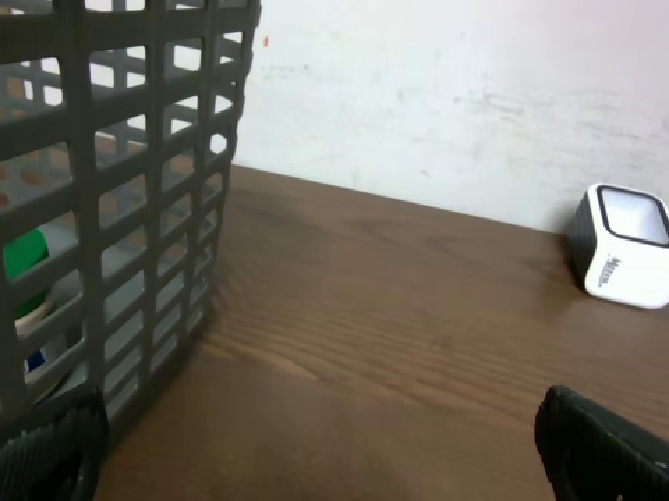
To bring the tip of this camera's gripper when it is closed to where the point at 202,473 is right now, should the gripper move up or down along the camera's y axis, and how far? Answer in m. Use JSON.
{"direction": "down", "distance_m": 0.093}

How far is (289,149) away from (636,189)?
0.442 m

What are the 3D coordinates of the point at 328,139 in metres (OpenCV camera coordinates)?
(-0.009, -0.147, 0.603)

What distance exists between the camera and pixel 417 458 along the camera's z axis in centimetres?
28.4

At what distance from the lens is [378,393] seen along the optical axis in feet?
1.062

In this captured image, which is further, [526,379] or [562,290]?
[562,290]

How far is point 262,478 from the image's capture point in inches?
10.09

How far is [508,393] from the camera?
1.130 feet

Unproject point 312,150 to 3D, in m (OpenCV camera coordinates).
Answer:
(-0.030, -0.135, 0.613)

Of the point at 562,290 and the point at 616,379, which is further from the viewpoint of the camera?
the point at 562,290

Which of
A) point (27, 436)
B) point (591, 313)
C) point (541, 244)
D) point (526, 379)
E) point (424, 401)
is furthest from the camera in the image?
point (541, 244)

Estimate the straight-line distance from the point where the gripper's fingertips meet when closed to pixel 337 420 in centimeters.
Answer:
21.8

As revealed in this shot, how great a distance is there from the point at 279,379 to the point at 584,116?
1.538 feet

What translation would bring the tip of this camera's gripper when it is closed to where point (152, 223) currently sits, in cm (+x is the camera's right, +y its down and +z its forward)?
(-7.9, -4.6, 10.8)

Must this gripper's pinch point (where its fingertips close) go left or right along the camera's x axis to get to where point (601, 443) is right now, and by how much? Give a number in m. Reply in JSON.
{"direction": "right", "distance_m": 0.049}

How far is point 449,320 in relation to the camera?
16.09 inches

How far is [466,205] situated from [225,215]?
318mm

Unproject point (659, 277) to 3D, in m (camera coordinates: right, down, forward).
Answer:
(0.326, 0.027, 0.461)

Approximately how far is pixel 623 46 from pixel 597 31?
34mm

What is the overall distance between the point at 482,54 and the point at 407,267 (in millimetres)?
267

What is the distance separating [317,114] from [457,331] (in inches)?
13.36

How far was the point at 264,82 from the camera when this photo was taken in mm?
581

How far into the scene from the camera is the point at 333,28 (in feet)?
1.765

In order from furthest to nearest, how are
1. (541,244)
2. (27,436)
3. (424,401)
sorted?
1. (541,244)
2. (424,401)
3. (27,436)

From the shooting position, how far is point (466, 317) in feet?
1.367

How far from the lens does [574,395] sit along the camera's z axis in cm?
8.7

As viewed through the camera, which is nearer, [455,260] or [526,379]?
[526,379]
